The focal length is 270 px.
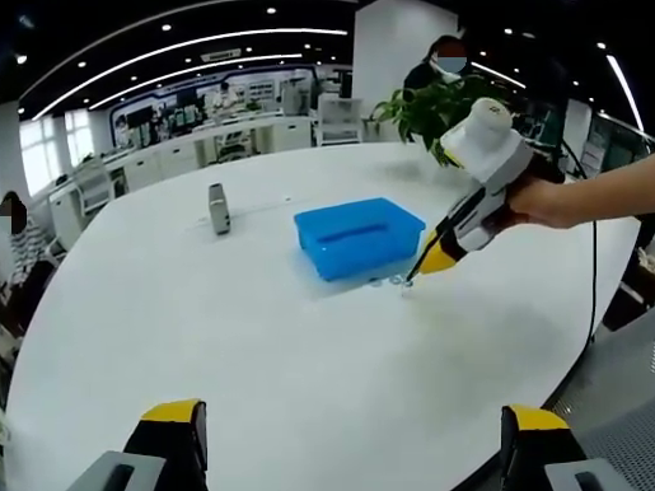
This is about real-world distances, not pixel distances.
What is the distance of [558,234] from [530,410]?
608mm

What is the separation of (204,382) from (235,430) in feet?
0.211

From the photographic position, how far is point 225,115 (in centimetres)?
440.7

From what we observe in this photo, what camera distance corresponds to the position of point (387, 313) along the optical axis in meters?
0.295

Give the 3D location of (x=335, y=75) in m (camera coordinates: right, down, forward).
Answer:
(0.063, -3.818, 5.152)

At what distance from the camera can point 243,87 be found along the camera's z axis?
15.310ft

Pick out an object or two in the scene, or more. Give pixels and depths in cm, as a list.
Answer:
- blue container (359, 234): 44.5 cm

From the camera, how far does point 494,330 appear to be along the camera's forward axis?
25.7cm

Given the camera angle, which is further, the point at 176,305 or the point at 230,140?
the point at 230,140

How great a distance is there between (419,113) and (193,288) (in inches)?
25.88

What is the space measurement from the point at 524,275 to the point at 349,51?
618.1 cm

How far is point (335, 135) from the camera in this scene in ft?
8.866

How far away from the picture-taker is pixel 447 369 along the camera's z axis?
0.732ft

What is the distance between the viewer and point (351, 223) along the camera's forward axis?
44.4cm

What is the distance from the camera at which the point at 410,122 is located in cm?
65.8

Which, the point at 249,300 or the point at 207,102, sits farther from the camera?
the point at 207,102

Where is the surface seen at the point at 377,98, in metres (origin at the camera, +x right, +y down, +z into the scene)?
(0.563, -1.855, 2.963)

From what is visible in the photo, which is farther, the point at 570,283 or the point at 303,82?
the point at 303,82
